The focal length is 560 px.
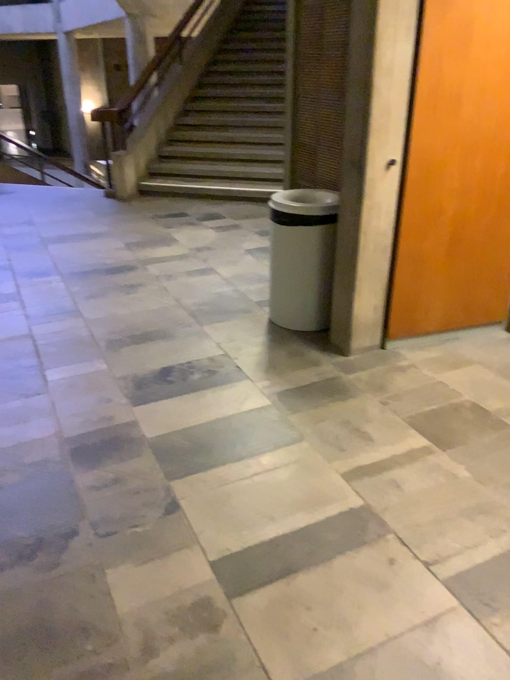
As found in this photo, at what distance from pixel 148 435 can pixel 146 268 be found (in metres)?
2.15

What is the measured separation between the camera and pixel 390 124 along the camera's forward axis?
2521mm

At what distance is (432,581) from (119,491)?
1.11 metres

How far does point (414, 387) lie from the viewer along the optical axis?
8.96ft

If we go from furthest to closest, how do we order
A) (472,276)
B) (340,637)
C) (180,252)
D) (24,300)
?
(180,252)
(24,300)
(472,276)
(340,637)

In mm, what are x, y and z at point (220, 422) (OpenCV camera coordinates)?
(-146, 393, 2465)

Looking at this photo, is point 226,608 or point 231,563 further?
point 231,563

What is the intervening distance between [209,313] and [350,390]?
3.82 feet

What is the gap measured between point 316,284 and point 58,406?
1491 millimetres

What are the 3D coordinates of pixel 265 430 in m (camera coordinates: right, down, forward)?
(0.05, 0.42, 2.41)

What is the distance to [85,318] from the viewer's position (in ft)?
11.3

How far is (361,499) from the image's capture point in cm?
203

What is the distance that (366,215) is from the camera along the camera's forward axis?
8.81ft

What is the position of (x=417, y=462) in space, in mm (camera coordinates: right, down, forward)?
(644, 512, 2221)

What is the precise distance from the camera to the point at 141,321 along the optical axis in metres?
3.41

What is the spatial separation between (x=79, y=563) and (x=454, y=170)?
232 cm

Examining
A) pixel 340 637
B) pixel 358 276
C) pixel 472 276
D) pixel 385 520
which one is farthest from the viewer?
pixel 472 276

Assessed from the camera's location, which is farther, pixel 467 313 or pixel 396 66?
pixel 467 313

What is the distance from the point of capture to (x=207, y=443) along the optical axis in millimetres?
2328

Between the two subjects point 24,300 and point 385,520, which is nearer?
point 385,520

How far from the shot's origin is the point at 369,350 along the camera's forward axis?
3.01 metres

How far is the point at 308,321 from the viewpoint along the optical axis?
10.6 ft

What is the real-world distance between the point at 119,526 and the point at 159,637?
17.9 inches
